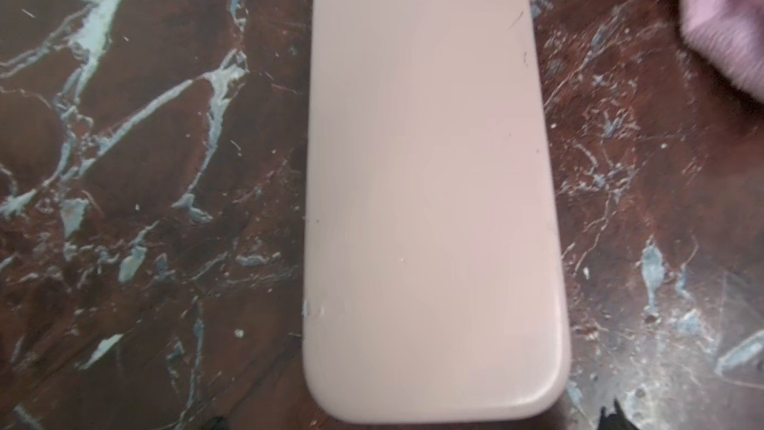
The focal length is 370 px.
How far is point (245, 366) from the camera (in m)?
0.12
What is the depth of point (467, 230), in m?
0.10
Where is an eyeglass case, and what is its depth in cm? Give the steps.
Pixel: (430, 147)
Edges: (308, 155), (549, 155)
Span in pixels = 549 - 308 = 241 px
Physical span: about 6.8 cm
Depth = focal length * physical span / span in pixels = 370 * 6.8 / 241 = 10.4 cm
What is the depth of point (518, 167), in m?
0.10
